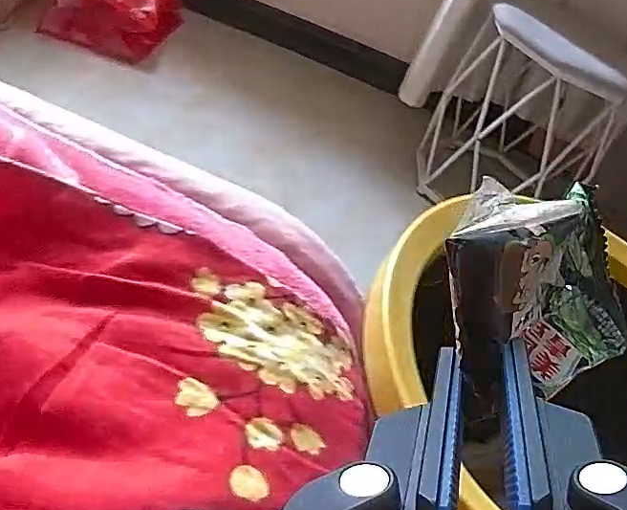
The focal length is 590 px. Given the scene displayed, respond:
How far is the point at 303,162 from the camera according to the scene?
1.185 meters

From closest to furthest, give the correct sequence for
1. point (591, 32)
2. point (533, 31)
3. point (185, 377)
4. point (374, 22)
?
1. point (185, 377)
2. point (533, 31)
3. point (591, 32)
4. point (374, 22)

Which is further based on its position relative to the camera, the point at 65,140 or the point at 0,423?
the point at 65,140

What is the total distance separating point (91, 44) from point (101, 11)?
0.079m

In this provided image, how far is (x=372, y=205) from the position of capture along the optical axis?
3.763 ft

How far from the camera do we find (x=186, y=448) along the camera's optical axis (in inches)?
8.46

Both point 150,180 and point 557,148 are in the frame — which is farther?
point 557,148

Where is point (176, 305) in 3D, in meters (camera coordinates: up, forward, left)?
(-0.023, 0.265, 0.064)

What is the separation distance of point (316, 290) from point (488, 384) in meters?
0.210

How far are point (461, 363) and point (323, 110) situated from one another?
4.128 feet

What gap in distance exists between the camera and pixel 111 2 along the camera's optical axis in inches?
47.30

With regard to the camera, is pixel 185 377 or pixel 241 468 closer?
pixel 241 468

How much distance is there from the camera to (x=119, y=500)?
0.608ft

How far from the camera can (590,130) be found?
939mm

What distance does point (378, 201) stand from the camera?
1158 mm

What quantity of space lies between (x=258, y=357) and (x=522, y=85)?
0.966 m

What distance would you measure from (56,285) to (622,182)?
1395 millimetres

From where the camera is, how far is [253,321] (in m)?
0.273

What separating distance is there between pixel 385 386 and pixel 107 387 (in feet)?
0.372

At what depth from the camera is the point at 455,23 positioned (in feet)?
3.434

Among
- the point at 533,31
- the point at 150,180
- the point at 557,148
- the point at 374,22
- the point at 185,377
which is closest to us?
the point at 185,377

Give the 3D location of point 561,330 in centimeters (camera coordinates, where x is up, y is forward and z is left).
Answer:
(-1.8, 12.6, -5.6)

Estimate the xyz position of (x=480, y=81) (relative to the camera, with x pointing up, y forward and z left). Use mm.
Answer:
(334, 1062, -311)
